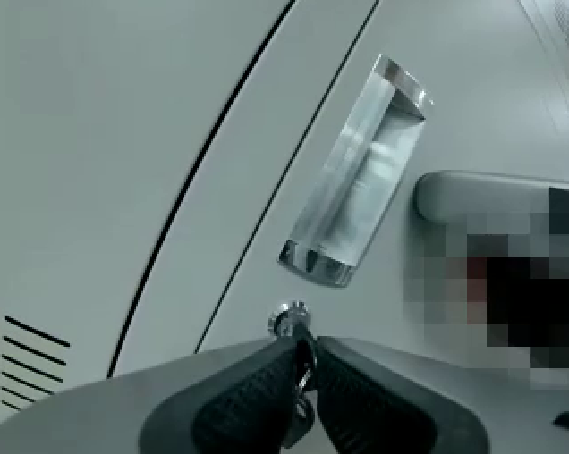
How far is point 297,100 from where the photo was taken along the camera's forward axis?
103mm

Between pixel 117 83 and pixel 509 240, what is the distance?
15.2 centimetres

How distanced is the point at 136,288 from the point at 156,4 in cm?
11.0

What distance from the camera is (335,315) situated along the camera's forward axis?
0.457 feet

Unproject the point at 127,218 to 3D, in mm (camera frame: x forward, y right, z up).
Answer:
(96, -59, 2)

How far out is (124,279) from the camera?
102 mm

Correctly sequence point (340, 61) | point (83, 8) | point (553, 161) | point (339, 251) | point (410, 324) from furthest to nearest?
1. point (553, 161)
2. point (410, 324)
3. point (339, 251)
4. point (340, 61)
5. point (83, 8)

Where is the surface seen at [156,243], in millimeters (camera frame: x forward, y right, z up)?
(103, -50, -7)

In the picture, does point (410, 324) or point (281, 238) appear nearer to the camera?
point (281, 238)

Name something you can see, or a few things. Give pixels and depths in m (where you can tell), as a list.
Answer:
- small key (303, 388)
- pale locker door (467, 58): 0.125 m

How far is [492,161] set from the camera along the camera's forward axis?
0.154 meters

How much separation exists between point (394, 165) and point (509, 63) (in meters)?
0.139

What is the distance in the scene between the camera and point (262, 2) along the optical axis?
87 millimetres

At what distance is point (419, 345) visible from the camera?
17.6cm

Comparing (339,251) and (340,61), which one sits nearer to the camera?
(340,61)

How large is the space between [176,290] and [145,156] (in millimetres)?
56

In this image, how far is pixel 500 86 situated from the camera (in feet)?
0.459

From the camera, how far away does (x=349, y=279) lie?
13.6 cm
